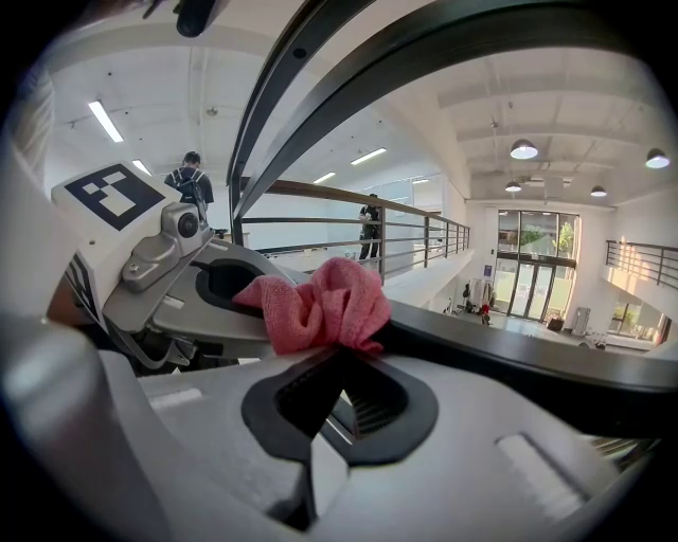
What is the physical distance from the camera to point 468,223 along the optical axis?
523.4 cm

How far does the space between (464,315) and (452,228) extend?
12.048 ft

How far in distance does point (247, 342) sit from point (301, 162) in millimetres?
6481

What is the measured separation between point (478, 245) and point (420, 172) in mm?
3709

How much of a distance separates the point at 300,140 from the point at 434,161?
3.442 m

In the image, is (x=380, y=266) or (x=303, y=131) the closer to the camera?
(x=303, y=131)

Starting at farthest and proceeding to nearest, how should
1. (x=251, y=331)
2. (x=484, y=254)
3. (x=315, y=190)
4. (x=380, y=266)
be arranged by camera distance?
(x=484, y=254)
(x=380, y=266)
(x=315, y=190)
(x=251, y=331)

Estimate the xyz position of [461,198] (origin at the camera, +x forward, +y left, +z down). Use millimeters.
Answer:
(4528, -4015, -2393)

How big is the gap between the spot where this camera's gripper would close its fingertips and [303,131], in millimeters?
189

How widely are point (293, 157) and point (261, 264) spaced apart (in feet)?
0.479

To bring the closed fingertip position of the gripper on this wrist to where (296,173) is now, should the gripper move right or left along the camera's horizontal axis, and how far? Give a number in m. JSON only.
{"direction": "left", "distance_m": 1.885}

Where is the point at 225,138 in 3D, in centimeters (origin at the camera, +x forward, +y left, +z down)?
(276.3, 295.4, -323.2)

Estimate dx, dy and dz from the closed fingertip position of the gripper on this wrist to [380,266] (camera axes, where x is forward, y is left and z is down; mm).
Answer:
(1446, -368, -72)

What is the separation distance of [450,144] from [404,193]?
1.923m

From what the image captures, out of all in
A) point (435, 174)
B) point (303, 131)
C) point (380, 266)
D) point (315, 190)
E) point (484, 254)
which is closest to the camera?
point (303, 131)

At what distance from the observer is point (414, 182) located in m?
4.203

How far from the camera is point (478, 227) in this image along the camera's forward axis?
5011 millimetres

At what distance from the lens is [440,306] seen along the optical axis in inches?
128.94

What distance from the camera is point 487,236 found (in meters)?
4.814

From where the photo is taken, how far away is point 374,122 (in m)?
3.198

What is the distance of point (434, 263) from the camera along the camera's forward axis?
106.75 inches

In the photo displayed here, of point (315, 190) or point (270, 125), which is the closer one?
point (315, 190)

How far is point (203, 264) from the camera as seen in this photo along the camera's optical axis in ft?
0.320

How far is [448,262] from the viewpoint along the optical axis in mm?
3088

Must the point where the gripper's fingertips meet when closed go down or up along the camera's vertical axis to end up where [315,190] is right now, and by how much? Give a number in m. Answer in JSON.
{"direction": "up", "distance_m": 0.548}

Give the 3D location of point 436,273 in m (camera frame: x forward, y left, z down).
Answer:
(2.280, -1.435, 0.086)

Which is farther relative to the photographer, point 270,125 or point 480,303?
point 480,303
